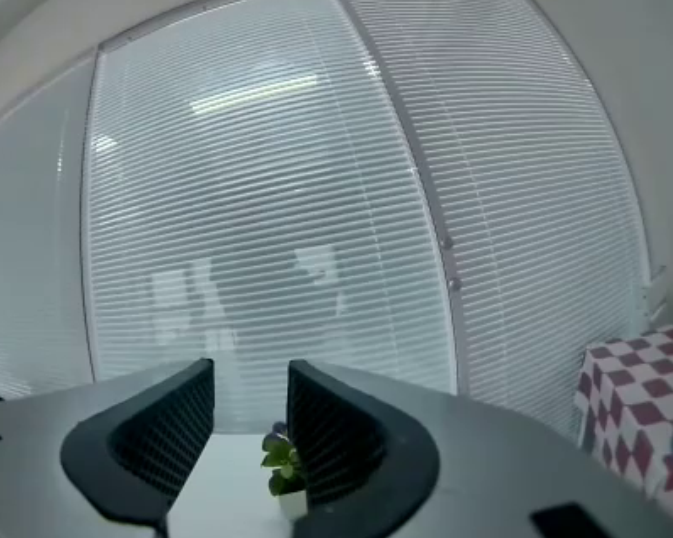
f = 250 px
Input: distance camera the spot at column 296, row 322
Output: 648 mm.
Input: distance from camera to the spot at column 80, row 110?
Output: 534 mm.
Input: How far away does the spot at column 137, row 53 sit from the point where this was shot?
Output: 573 mm.
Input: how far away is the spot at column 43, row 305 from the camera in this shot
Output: 521 mm.
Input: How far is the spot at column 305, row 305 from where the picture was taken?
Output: 652 mm.
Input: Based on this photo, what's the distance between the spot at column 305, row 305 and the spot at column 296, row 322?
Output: 48 mm.
